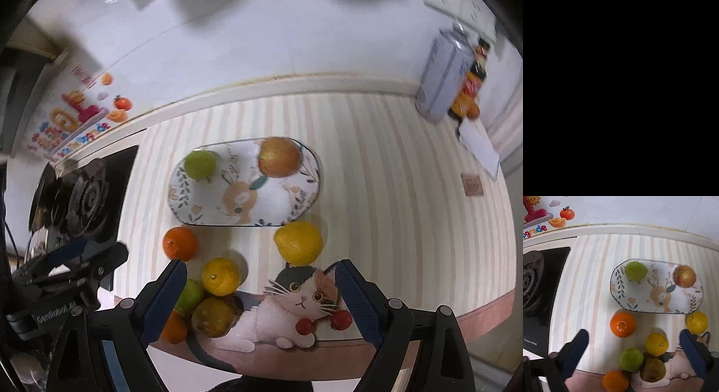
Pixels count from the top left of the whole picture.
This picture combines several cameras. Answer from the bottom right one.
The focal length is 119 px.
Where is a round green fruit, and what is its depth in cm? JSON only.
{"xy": [635, 271], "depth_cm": 30.5}
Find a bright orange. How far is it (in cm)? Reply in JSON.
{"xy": [622, 324], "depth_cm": 26.5}
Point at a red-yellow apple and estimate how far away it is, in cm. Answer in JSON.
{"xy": [684, 276], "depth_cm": 29.9}
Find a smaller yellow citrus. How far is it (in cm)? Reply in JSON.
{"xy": [656, 344], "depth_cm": 24.9}
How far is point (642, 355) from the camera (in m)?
0.258
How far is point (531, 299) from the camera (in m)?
0.301
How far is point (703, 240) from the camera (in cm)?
39.8
